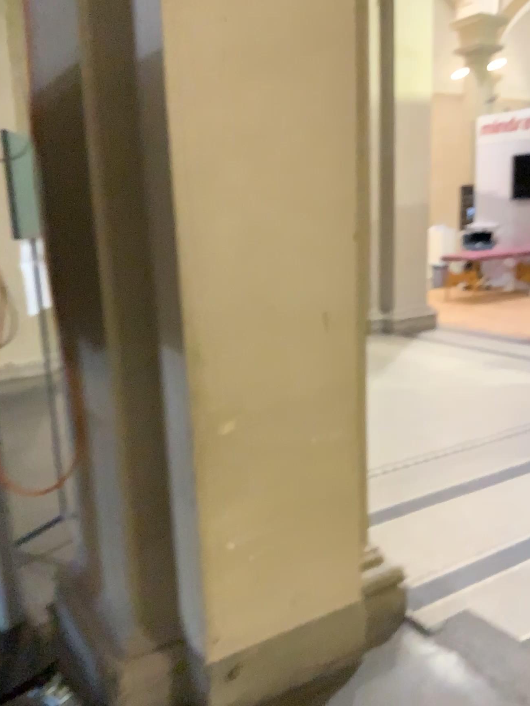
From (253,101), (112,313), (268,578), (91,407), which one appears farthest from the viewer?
(91,407)

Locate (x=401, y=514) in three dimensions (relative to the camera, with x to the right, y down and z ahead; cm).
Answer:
(66, 78, 315)

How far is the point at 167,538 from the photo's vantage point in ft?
6.53

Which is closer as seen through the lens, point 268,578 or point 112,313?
point 112,313

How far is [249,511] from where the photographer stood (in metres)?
1.89

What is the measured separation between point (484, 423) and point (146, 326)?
3.26 m

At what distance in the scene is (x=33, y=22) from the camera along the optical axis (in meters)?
1.91

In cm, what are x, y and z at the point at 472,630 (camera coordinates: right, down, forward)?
(72, 96, 228)

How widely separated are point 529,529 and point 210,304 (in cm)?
203

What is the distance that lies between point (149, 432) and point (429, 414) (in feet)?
10.5

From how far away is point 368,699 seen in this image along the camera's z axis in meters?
2.01

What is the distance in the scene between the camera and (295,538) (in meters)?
1.99

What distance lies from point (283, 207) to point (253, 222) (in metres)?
0.10

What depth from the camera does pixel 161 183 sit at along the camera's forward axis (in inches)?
65.9

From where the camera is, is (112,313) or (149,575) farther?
(149,575)

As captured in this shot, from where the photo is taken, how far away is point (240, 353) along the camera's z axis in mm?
1796

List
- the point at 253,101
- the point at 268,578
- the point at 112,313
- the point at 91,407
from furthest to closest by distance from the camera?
1. the point at 91,407
2. the point at 268,578
3. the point at 112,313
4. the point at 253,101

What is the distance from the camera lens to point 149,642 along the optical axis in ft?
6.56

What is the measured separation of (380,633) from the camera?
226cm

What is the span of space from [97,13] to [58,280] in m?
0.83

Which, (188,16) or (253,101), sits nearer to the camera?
(188,16)

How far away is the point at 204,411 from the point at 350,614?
903mm

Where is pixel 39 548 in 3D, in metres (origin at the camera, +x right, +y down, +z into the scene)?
(-0.82, 0.71, 2.41)
